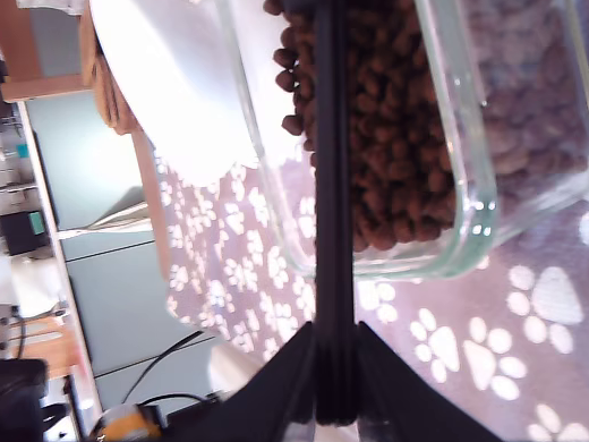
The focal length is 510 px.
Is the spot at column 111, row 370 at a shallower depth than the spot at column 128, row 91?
No.
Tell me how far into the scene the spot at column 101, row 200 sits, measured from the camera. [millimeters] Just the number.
2108
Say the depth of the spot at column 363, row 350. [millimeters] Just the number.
110
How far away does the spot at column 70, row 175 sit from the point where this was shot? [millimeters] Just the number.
2059
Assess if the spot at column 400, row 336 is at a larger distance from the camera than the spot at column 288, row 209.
Yes.
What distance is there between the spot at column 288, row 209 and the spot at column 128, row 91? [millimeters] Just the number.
215
